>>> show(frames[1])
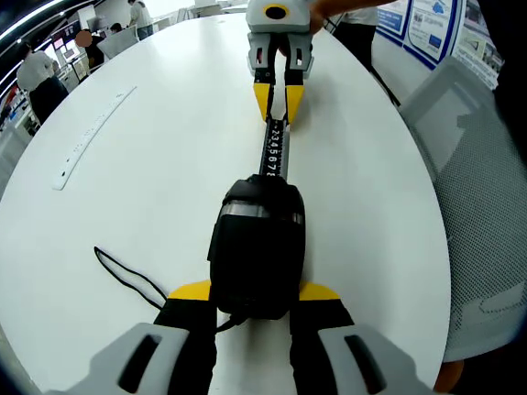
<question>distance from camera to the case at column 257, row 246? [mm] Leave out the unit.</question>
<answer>81</answer>
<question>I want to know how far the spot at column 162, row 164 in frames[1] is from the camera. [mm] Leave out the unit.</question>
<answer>210</answer>
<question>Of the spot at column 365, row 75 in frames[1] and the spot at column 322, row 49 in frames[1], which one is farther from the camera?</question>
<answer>spot at column 322, row 49 in frames[1]</answer>
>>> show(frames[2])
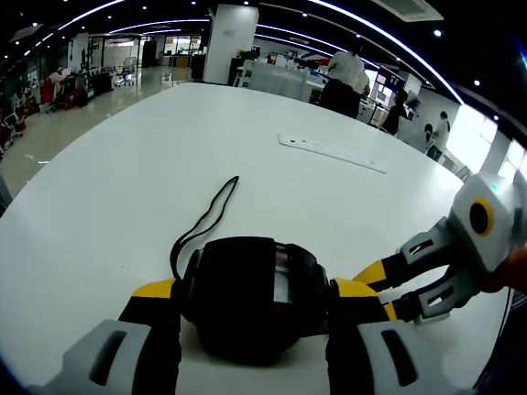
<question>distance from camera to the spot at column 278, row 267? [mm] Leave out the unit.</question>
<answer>84</answer>
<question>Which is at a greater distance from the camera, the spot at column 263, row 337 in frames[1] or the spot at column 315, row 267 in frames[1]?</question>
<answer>spot at column 315, row 267 in frames[1]</answer>
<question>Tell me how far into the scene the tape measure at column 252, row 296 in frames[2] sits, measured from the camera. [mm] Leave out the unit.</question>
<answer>76</answer>
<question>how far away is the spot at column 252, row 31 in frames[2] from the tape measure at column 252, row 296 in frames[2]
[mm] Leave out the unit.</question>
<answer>5822</answer>
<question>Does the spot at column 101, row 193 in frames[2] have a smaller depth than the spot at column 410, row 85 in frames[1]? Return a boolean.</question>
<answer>True</answer>
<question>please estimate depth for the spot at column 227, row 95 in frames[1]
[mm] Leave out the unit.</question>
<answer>284</answer>
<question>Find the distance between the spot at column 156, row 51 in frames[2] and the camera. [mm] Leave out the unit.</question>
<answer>4237</answer>
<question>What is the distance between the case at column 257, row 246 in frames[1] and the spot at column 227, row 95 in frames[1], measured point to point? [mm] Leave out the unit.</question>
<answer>283</answer>
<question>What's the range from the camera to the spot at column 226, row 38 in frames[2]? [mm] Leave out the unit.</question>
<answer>3809</answer>
